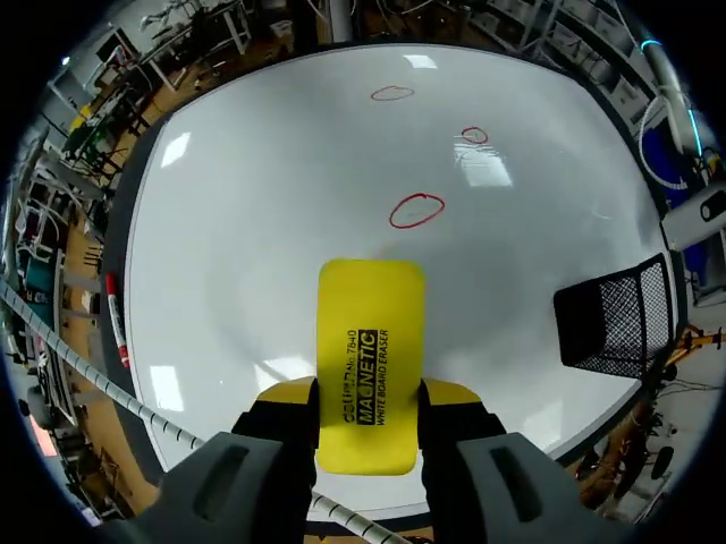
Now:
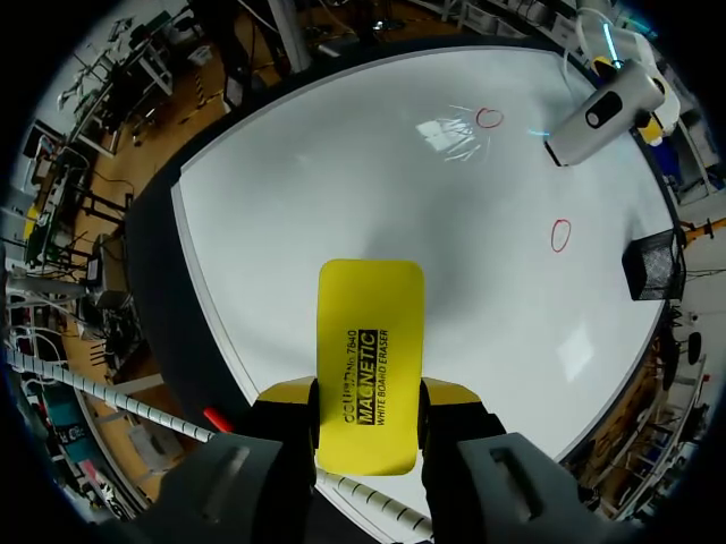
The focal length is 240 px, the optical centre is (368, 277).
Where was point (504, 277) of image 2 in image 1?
[298, 230]
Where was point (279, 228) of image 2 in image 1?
[186, 162]
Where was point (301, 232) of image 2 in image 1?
[192, 167]
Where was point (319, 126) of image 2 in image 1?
[247, 98]
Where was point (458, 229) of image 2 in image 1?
[278, 178]
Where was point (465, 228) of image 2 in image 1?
[285, 178]
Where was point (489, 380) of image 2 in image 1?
[244, 333]
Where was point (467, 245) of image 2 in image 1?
[278, 192]
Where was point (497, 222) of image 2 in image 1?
[321, 178]
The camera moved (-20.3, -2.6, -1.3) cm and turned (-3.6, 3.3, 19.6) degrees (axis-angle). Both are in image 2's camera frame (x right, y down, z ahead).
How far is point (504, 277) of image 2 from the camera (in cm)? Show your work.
Match in image 1: (298, 230)
Lens distortion: too large to triangulate
Depth ~ 19.3 cm
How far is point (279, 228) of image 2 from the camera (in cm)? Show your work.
Match in image 1: (186, 162)
Lens distortion: too large to triangulate
Depth ~ 20.6 cm
